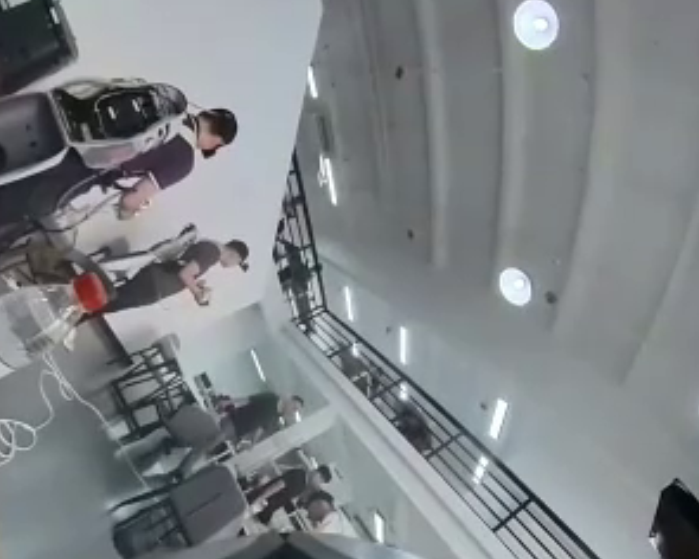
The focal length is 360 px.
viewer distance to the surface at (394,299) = 6.182 metres
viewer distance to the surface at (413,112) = 5.402 metres
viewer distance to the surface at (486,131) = 4.771 metres
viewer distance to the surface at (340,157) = 6.444 metres
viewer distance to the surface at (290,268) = 5.914 metres
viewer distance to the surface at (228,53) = 3.053 metres
